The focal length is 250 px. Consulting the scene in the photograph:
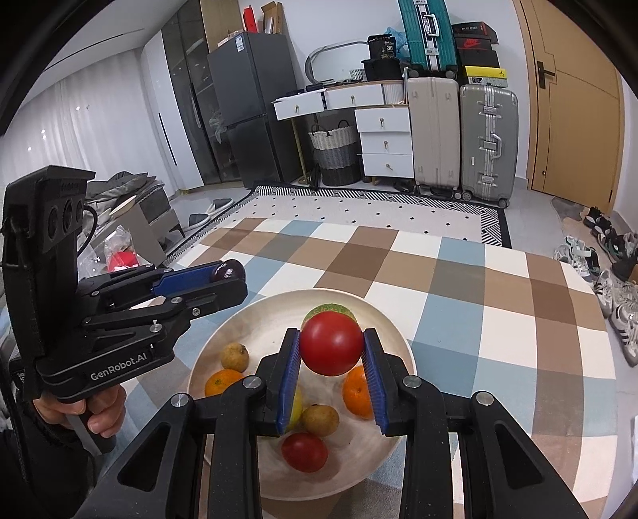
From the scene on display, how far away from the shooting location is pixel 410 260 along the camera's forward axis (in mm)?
326

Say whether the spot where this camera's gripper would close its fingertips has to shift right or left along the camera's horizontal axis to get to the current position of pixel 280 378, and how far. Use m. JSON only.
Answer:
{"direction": "left", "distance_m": 0.019}

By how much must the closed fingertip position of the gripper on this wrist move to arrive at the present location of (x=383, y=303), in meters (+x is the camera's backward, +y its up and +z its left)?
(-0.151, 0.005, -0.061)

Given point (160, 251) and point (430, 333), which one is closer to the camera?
point (430, 333)

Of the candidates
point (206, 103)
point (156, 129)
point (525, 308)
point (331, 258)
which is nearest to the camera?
point (525, 308)

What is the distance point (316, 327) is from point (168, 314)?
0.074 m

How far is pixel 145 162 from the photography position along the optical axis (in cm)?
252.0

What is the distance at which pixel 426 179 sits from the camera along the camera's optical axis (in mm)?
1545

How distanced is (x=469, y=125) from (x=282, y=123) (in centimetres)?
151.9

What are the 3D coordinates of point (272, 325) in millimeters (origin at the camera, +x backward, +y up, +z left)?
(-274, -57, 67)

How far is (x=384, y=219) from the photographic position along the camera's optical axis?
1391 mm

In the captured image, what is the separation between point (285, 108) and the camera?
5.156 feet

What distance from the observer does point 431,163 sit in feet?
4.752

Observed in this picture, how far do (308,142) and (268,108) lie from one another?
0.504 m

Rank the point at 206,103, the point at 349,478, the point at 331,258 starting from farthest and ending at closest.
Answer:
1. the point at 206,103
2. the point at 331,258
3. the point at 349,478

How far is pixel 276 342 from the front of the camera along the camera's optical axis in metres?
0.257

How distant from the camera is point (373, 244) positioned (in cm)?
37.0

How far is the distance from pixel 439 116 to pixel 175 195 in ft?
12.154

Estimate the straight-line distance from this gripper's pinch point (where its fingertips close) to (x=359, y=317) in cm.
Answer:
12.5

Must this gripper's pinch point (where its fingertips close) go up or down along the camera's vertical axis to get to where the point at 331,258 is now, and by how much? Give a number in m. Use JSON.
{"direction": "up", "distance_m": 0.062}

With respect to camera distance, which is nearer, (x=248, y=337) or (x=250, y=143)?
(x=248, y=337)

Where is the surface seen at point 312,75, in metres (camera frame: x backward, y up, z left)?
(-1.659, 1.808, 0.163)

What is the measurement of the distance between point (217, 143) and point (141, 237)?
175.6 cm

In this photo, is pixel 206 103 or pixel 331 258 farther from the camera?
pixel 206 103

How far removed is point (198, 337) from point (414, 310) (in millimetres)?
275

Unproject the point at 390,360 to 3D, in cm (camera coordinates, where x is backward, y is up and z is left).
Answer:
(-9.5, -3.5, -2.5)

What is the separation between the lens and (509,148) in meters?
1.035
